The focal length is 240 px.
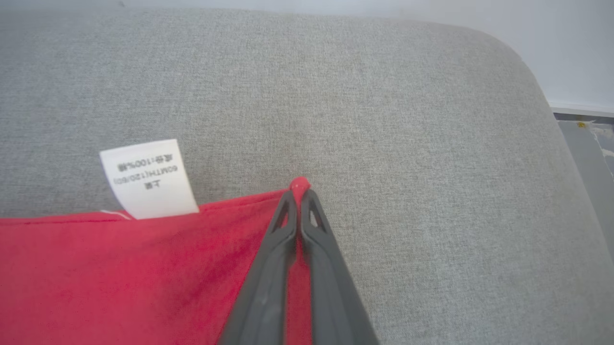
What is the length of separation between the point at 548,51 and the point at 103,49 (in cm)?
68.7

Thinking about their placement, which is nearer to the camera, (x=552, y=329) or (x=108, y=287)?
(x=108, y=287)

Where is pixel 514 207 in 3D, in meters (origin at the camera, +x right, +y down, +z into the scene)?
(0.157, 0.013, 0.175)

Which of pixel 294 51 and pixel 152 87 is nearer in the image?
pixel 152 87

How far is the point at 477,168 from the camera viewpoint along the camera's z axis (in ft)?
0.590

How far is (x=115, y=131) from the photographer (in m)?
0.150

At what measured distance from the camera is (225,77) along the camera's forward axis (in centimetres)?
17.6

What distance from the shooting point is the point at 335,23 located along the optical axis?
0.218 metres

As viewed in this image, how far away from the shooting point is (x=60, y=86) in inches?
6.19

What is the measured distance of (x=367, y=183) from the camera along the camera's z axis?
160mm

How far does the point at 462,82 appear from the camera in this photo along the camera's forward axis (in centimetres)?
21.2

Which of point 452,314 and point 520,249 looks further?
point 520,249

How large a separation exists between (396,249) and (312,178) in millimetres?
70

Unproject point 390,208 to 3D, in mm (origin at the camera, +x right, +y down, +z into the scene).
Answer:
(55, 12, 157)

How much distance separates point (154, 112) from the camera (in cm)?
15.8

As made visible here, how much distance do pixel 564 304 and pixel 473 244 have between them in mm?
84

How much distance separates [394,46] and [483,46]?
0.114m

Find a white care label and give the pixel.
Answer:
(149, 178)
